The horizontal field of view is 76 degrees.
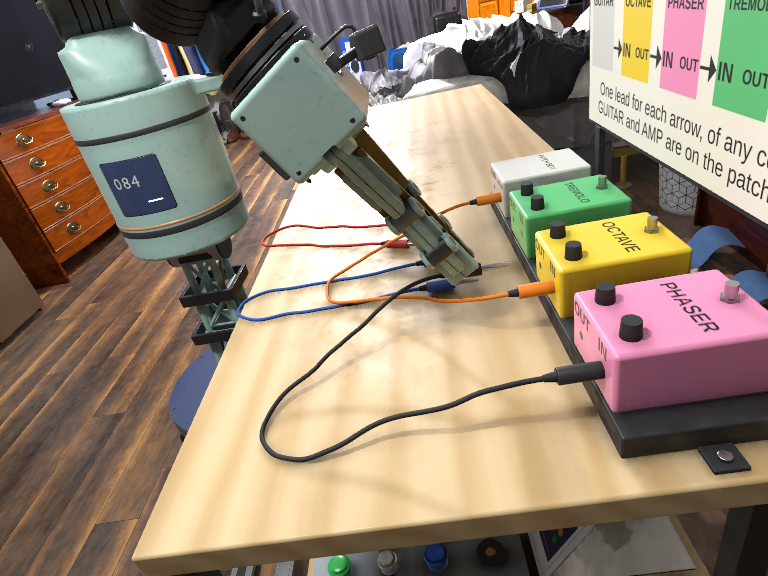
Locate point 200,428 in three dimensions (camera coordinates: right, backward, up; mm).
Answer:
(-179, -482, -137)

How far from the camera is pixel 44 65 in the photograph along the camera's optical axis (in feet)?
10.62

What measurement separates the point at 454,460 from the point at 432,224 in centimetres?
21.2

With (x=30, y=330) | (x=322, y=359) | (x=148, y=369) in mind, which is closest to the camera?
(x=322, y=359)

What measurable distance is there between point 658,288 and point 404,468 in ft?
0.82

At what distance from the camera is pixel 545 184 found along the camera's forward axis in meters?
0.67

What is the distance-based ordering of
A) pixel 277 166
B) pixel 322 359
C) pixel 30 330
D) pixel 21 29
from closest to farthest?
pixel 277 166
pixel 322 359
pixel 30 330
pixel 21 29

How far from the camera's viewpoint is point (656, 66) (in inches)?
19.73

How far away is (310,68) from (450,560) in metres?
0.64

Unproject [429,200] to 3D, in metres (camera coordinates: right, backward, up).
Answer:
(0.080, -0.872, 0.154)

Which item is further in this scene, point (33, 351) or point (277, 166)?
point (33, 351)

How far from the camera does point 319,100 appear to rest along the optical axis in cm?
37.9

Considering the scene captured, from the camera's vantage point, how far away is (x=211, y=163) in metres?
1.09

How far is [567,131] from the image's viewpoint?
2.49m

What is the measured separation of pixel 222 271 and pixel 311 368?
83.2 centimetres

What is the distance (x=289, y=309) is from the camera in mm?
644

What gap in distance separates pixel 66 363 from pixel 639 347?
8.199ft

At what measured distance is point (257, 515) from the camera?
1.258ft

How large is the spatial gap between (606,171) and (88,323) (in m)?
2.79

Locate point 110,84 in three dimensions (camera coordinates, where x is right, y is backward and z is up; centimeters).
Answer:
(-52.6, -95.1, 39.1)

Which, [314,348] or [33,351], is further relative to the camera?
[33,351]

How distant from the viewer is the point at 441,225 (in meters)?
0.49
